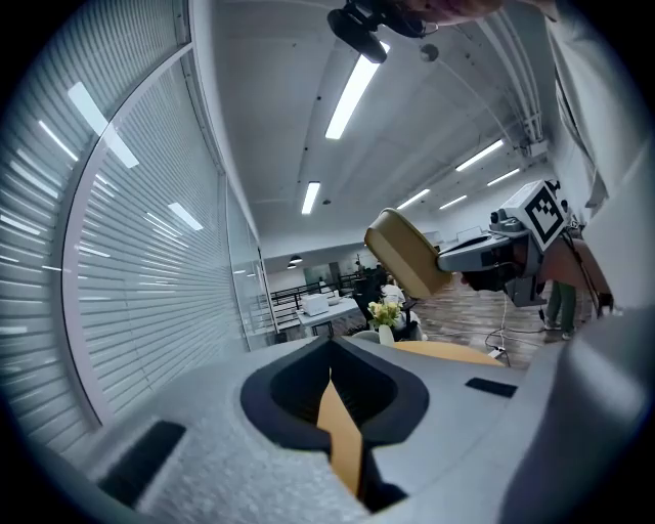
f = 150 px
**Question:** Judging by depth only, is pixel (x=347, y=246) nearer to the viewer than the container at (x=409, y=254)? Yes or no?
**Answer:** No.

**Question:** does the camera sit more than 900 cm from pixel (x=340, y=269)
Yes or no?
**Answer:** No.

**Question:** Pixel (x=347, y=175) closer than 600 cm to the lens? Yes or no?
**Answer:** Yes.

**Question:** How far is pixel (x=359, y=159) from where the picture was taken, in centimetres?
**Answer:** About 321.7 cm.

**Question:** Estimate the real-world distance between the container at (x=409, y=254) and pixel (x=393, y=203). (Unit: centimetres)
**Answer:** About 664.0 cm.

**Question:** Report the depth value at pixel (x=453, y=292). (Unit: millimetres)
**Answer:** About 3556 mm.

